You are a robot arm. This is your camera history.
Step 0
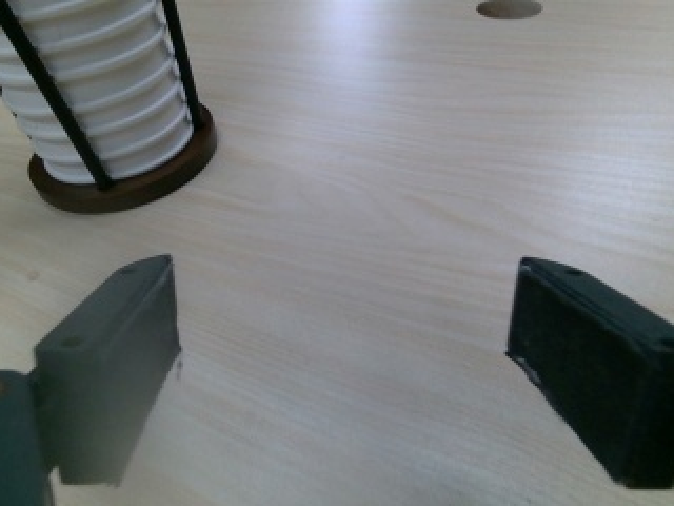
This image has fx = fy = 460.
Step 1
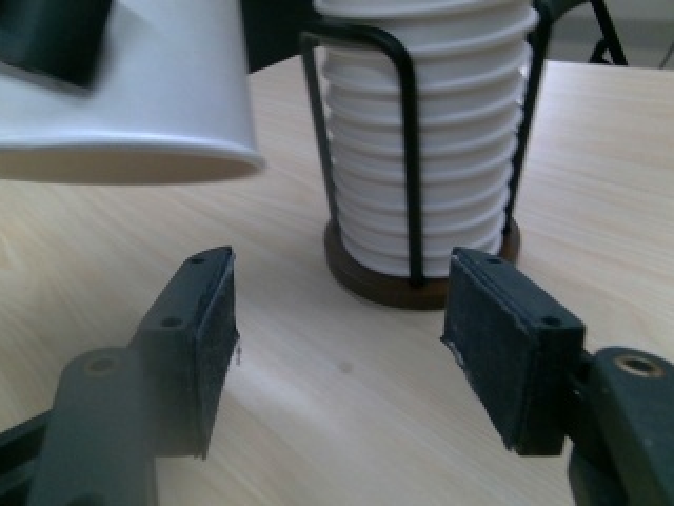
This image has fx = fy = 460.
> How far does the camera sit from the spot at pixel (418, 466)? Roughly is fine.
About 17 cm
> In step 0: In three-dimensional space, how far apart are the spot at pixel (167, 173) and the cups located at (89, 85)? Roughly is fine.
About 5 cm
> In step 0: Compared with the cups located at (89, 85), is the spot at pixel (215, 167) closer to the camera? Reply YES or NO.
NO
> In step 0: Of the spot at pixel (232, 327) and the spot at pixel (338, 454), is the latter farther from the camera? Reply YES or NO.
NO
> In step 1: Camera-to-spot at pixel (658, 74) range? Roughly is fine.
About 44 cm
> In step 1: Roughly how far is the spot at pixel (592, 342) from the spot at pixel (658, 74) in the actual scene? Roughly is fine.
About 36 cm
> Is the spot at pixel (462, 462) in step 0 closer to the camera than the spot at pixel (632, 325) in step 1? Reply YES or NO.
YES
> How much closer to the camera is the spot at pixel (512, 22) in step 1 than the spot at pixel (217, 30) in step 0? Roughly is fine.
23 cm
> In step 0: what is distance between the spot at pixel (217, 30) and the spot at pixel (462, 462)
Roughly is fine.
About 39 cm
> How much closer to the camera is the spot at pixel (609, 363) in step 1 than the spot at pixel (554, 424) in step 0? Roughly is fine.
7 cm
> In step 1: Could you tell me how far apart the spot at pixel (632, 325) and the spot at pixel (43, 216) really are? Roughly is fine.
About 39 cm
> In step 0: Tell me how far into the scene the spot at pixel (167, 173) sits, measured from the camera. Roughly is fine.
About 23 cm
